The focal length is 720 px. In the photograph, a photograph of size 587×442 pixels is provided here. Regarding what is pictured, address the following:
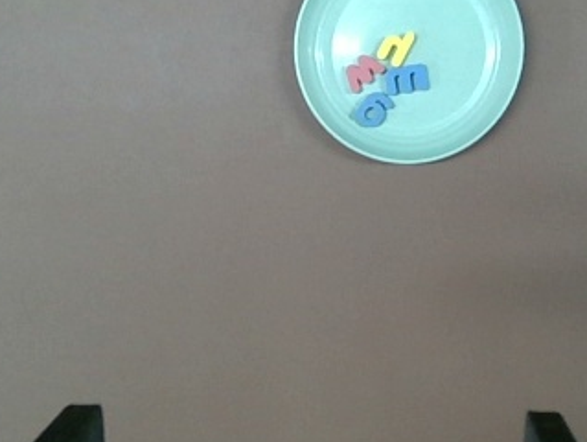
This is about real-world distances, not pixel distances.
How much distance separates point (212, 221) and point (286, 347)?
13.9 centimetres

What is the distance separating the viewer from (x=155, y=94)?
2.193 feet

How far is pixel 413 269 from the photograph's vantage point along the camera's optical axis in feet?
2.19

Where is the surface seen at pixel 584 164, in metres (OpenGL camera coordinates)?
(0.266, 0.051, -0.629)

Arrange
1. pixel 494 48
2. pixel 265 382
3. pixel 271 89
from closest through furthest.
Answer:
pixel 494 48 < pixel 271 89 < pixel 265 382

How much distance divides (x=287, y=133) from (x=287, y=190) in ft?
0.17

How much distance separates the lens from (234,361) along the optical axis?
70.4 centimetres

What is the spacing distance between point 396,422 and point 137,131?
0.37 meters

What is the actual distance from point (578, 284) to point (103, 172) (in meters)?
0.46

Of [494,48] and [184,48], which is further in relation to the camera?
[184,48]

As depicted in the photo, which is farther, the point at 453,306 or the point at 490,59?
the point at 453,306

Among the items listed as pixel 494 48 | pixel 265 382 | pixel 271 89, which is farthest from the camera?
pixel 265 382

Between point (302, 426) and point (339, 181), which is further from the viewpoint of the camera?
point (302, 426)

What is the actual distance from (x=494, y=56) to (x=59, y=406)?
1.755 feet

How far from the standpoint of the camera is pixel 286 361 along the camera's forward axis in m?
0.70

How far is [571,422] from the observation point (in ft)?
2.20

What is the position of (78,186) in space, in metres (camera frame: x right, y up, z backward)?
(-0.201, 0.033, -0.693)

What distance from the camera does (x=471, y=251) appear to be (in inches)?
25.82

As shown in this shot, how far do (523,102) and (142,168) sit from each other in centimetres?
35.8

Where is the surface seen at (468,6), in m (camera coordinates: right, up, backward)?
(0.156, 0.191, -0.613)

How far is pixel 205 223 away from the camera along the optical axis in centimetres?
68.4

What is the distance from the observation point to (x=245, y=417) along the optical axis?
71.3 cm

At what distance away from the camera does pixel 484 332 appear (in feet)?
2.19
